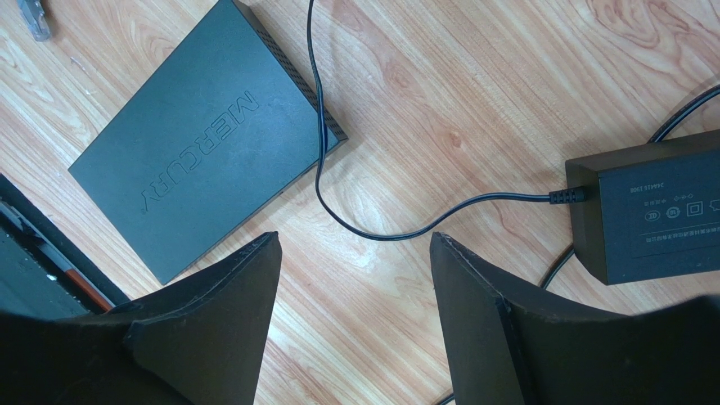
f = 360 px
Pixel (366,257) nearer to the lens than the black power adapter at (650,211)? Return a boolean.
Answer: False
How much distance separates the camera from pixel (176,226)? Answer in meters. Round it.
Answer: 0.23 meters.
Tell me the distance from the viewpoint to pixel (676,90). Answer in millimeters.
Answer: 183 millimeters.
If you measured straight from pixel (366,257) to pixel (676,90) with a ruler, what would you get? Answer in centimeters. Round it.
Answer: 19 centimeters.
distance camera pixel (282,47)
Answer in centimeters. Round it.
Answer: 22 centimeters.
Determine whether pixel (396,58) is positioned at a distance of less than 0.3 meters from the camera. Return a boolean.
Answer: True
